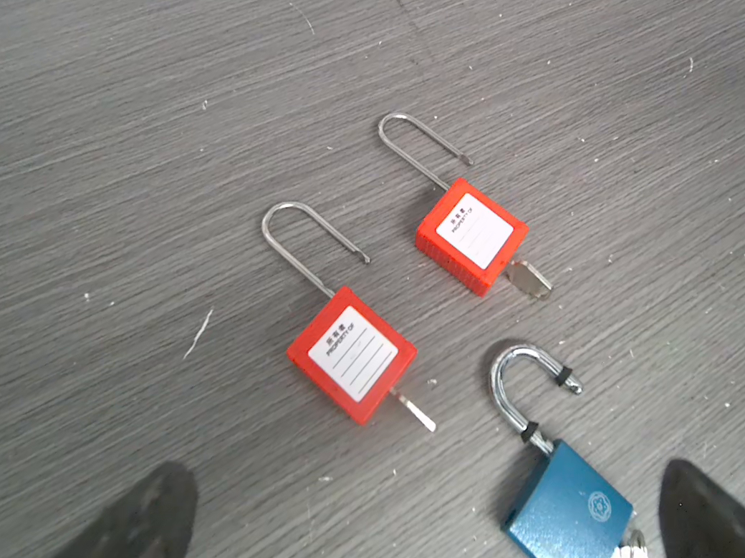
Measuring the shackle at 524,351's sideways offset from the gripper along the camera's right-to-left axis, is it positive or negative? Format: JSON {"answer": "negative"}
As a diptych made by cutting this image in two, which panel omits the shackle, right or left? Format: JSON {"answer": "left"}
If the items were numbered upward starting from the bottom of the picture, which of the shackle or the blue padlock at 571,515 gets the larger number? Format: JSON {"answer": "the shackle"}
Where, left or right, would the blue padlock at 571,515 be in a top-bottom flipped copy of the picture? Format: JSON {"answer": "right"}
